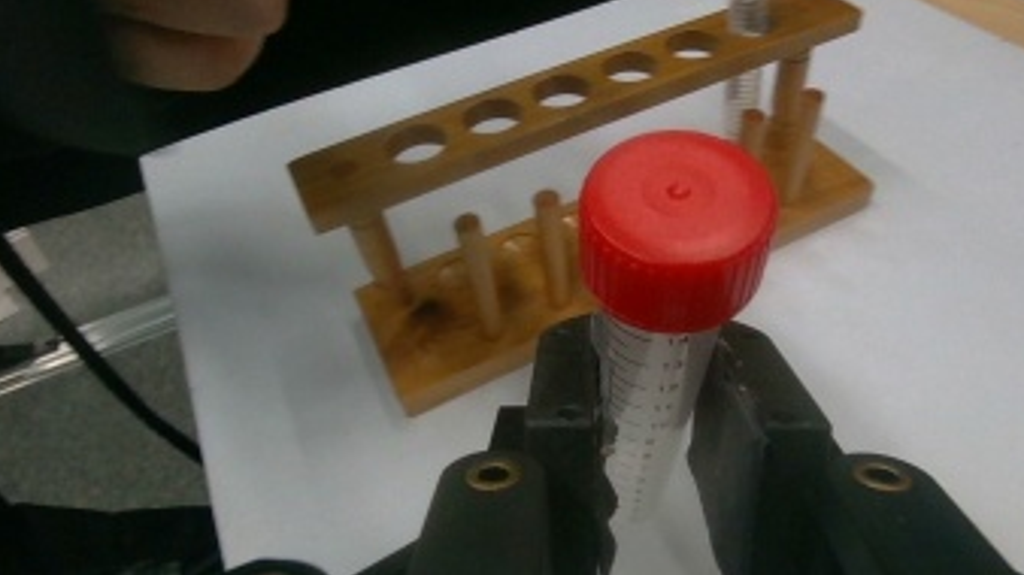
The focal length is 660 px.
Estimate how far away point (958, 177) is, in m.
0.33
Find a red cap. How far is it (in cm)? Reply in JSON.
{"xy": [677, 195], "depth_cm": 5.5}
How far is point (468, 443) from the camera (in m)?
0.26
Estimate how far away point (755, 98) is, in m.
0.30
